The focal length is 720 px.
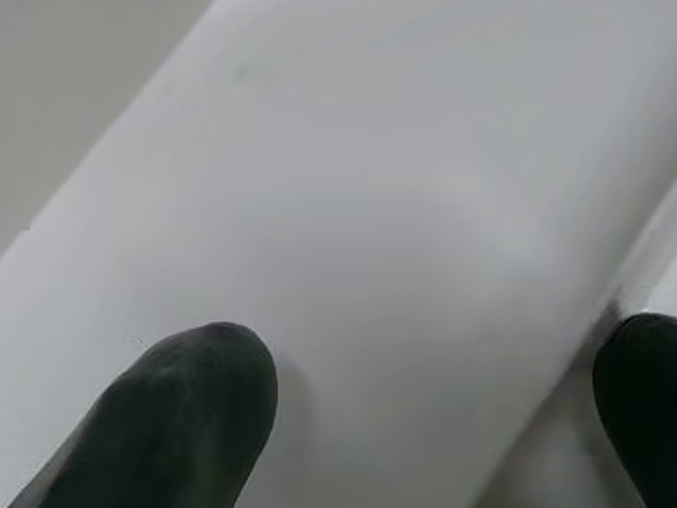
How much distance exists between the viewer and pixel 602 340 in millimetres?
103

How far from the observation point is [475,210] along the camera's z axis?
126 millimetres

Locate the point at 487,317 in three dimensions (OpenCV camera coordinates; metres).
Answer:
(0.024, 0.010, 0.113)

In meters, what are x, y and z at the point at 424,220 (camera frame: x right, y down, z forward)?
(0.016, -0.006, 0.129)

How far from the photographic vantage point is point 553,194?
0.398ft

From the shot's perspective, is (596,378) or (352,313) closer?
(596,378)

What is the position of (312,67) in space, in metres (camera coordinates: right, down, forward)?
(-0.006, -0.042, 0.168)

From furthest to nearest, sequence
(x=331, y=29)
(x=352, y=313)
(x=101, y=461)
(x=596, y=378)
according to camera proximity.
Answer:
(x=331, y=29) > (x=352, y=313) > (x=596, y=378) > (x=101, y=461)

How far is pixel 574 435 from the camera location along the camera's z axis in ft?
0.320

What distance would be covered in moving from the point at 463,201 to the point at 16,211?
0.354 feet

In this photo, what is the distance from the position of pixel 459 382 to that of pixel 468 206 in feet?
0.111

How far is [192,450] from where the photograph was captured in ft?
0.231

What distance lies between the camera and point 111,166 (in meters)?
0.176

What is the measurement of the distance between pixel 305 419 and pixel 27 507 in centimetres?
5.5

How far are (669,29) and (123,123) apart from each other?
0.124 m

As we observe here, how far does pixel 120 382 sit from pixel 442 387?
51mm

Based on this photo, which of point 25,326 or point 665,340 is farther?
point 25,326

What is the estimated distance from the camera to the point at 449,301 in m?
0.118

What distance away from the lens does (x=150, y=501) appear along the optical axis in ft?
0.204

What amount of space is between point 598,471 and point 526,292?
1.21 inches

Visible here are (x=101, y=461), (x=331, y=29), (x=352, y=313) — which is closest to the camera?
(x=101, y=461)

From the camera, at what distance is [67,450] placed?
0.068 meters
